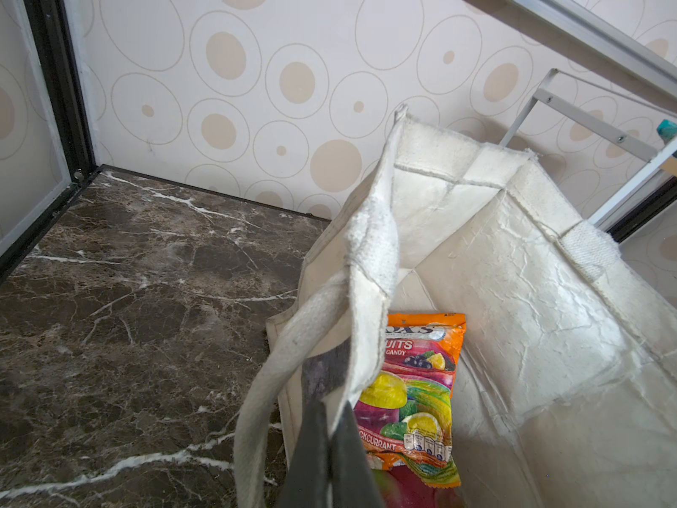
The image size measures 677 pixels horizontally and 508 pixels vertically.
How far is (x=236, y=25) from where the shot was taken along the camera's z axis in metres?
0.404

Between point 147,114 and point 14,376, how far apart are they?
1.261ft

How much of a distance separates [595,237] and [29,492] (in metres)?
0.471

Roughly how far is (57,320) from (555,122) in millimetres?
832

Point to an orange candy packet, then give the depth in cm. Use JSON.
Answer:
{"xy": [416, 386], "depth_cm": 25.9}

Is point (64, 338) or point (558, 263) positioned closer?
point (558, 263)

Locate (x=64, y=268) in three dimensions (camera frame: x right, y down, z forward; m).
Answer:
(-0.331, 0.016, 0.328)

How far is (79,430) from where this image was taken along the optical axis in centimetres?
24.1

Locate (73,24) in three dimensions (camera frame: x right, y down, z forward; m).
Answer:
(-0.364, -0.295, 0.373)

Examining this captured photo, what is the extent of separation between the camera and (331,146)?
0.542 metres

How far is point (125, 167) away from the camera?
50.4 centimetres

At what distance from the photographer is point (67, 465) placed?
0.224m

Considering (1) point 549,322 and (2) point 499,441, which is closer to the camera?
(1) point 549,322

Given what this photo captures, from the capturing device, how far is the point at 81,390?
0.850 ft

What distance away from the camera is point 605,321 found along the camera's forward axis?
21.9cm

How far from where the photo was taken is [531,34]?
18.31 inches

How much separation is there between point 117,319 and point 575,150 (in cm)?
85.2

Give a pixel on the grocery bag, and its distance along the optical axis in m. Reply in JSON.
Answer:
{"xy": [518, 286], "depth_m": 0.256}

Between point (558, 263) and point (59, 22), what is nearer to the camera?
point (558, 263)
